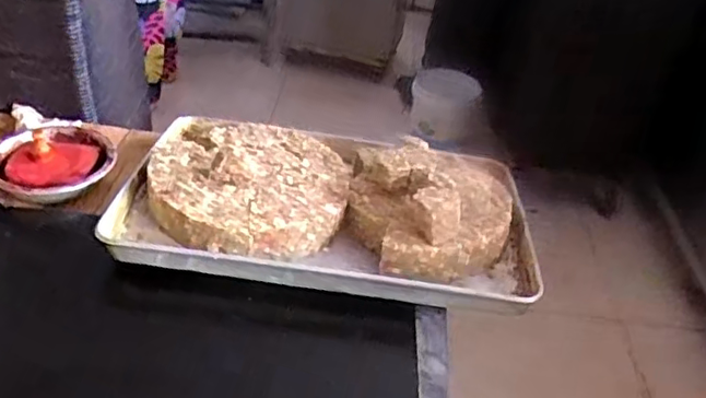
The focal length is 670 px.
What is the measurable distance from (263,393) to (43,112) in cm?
76.7

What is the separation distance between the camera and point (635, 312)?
6.760 ft

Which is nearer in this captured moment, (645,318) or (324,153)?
(324,153)

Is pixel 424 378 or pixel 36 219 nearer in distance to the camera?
pixel 424 378

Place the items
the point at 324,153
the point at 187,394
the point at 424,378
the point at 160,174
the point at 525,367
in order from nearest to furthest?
the point at 187,394
the point at 424,378
the point at 160,174
the point at 324,153
the point at 525,367

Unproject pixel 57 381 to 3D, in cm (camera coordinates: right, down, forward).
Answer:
(-32.5, 20.0, 73.2)

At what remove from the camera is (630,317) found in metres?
2.046

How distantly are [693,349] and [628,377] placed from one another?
0.246 m

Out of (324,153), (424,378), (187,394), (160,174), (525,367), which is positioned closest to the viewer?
(187,394)

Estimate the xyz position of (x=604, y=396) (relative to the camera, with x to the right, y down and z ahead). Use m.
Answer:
(0.715, 0.560, 1.893)

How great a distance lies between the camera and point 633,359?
1.954 meters

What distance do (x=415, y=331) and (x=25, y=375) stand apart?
481mm

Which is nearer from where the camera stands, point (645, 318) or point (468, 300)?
point (468, 300)

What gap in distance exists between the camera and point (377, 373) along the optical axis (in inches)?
33.58

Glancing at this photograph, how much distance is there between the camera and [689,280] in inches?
88.75

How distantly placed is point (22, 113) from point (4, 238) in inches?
13.93

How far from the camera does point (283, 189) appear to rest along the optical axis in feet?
3.329

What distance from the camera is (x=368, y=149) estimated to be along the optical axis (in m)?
1.160

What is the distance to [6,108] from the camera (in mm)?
1226

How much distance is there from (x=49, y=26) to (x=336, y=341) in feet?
2.343

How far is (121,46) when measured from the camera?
1.338 meters

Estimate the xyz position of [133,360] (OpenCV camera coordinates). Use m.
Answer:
(-0.249, 0.183, 0.758)

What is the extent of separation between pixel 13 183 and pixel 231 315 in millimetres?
393
